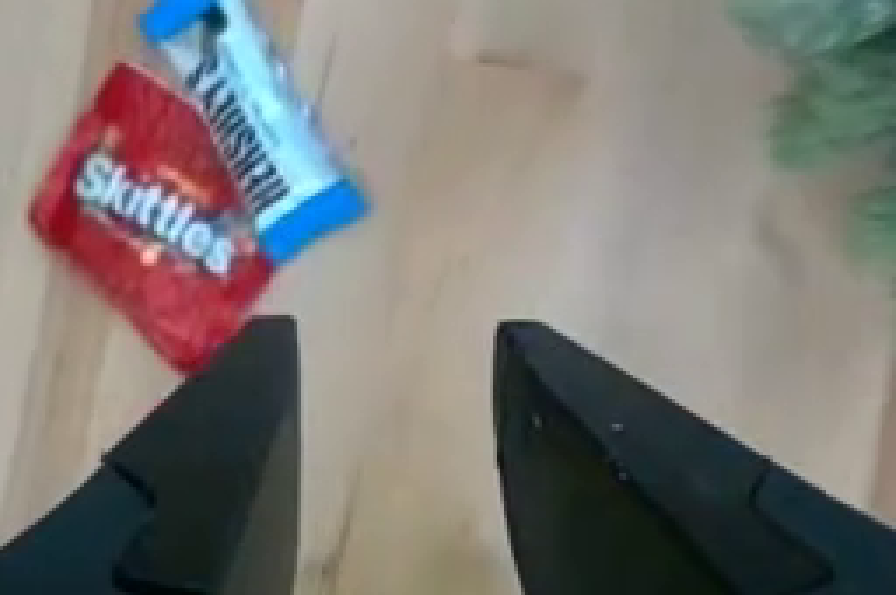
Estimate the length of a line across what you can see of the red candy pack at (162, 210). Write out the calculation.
Physical size: about 5.7 cm
Endpoints: (93, 281), (219, 154)
Apparent size = sqrt((219 - 93)^2 + (281 - 154)^2) = 179 px
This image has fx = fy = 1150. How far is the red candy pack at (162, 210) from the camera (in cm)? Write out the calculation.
Depth = focal length * physical size / apparent size = 1150 * 5.7 / 179 = 36.6 cm
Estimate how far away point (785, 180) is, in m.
0.298
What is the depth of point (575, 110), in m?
0.318
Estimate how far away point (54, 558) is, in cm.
6.3
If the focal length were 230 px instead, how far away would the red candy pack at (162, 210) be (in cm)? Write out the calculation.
Depth = focal length * physical size / apparent size = 230 * 5.7 / 179 = 7.3 cm
